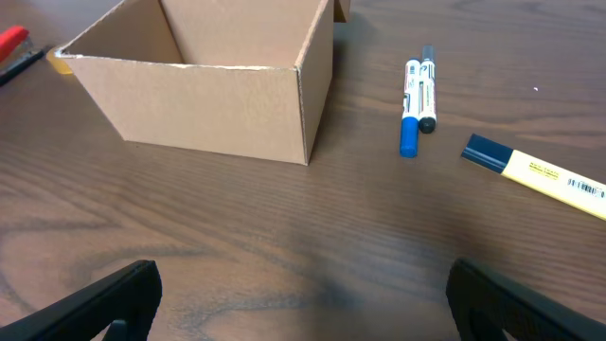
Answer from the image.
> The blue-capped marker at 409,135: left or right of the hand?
right
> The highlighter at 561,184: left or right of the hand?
right
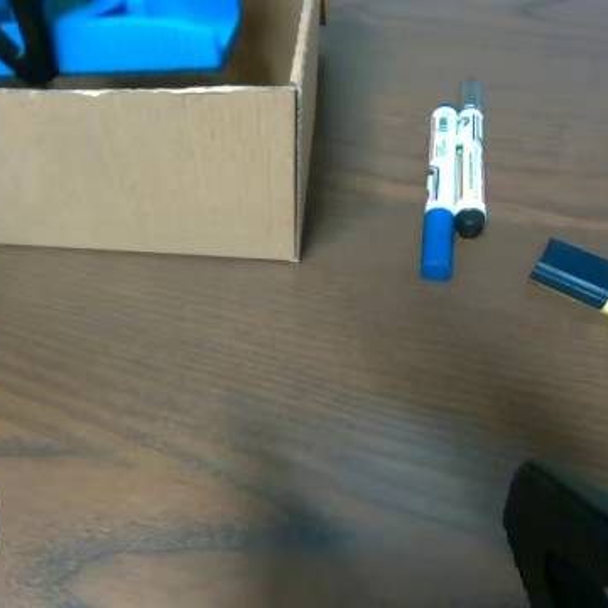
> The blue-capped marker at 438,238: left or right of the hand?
right
